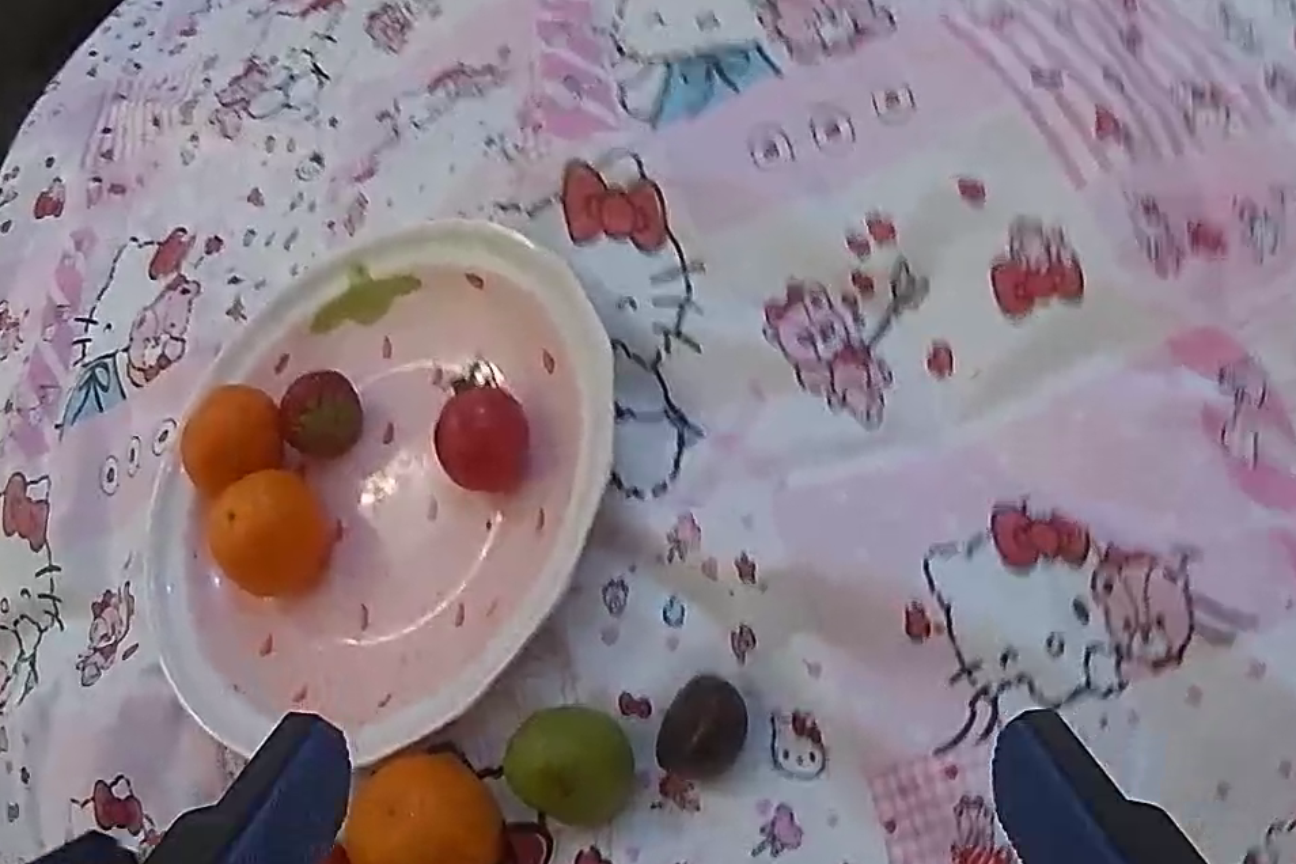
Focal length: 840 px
[request] To move the tomato at (481,435) onto the spot of the dark plum by the shortest path, which way does it go in the image, right or left? Answer in JSON.
[reply] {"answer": "right"}
[request] If this photo were flipped left to right, which half would the strawberry at (321,415) appear in, left or right? Answer in JSON.
[reply] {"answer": "right"}
[request] Suppose the robot spins its wrist half a turn around the camera's viewing axis. Would the dark plum then appear left or right of the strawberry at (321,415)? Answer in JSON.
[reply] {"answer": "left"}
[request] With y measured upward from the image's bottom edge, is the y of the tomato at (481,435) greater than the y of the dark plum? Answer in JSON.
[reply] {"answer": "yes"}
[request] Scrolling through this picture from its lower end, which of the dark plum or the tomato at (481,435) do you come across first? Answer in JSON.
[reply] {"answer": "the dark plum"}
